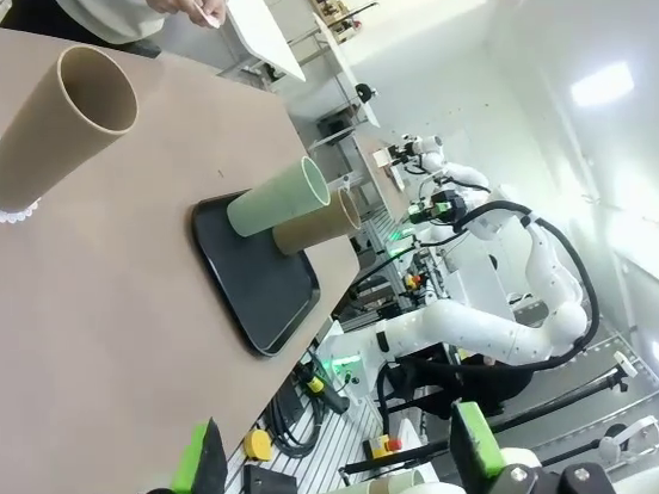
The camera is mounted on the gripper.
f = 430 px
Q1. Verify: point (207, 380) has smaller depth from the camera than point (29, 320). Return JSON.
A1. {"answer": false}

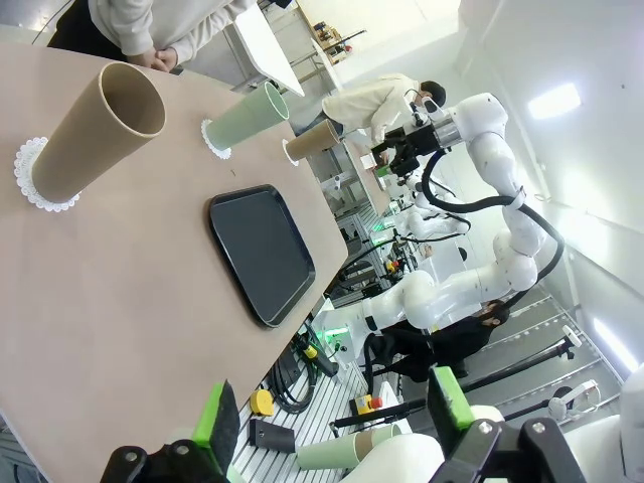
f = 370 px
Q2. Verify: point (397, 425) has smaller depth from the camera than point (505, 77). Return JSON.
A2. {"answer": true}

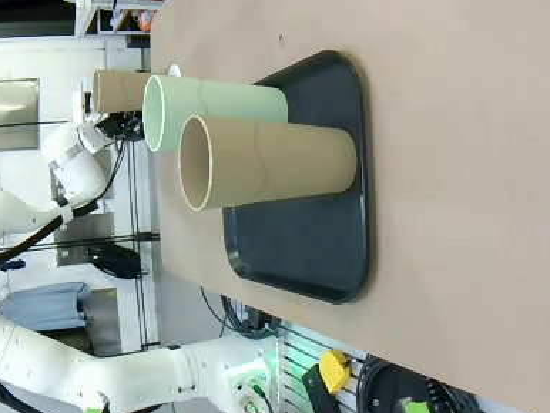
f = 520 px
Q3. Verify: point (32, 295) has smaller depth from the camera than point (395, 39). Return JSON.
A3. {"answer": false}

